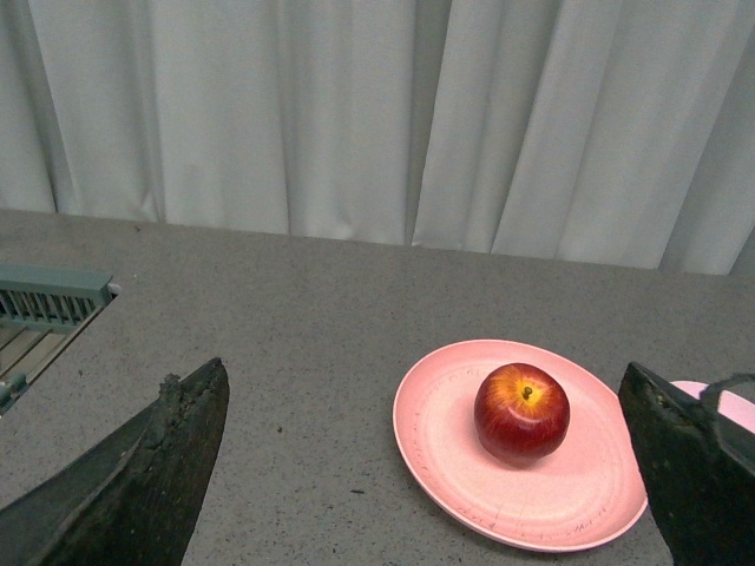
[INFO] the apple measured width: 8 cm.
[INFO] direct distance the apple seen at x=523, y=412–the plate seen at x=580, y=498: 9 cm.
